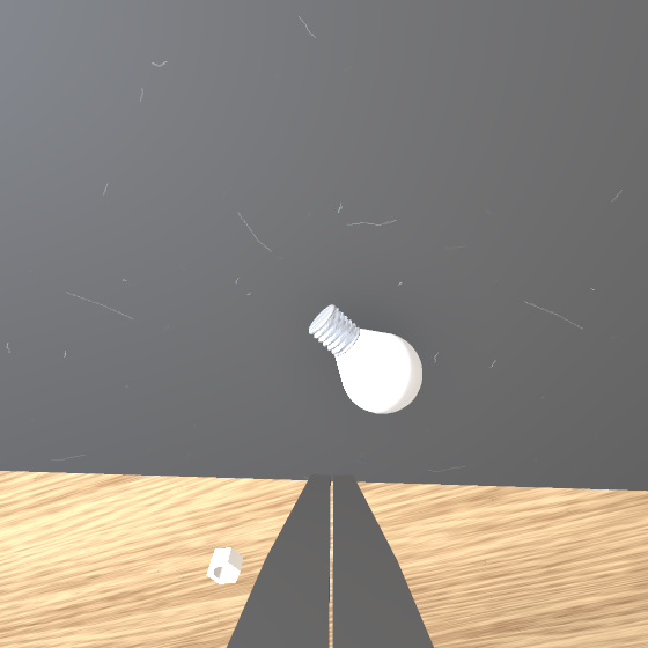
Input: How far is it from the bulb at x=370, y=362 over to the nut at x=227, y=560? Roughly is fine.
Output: about 18 cm
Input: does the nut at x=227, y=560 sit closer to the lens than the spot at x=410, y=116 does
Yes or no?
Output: no
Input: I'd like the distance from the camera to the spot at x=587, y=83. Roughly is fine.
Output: about 15 cm
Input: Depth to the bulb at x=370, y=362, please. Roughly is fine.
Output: about 17 cm
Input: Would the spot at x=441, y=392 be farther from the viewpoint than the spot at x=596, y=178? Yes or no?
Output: yes
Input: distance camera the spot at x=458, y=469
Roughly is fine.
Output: about 23 cm
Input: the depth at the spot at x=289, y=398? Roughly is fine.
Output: about 21 cm
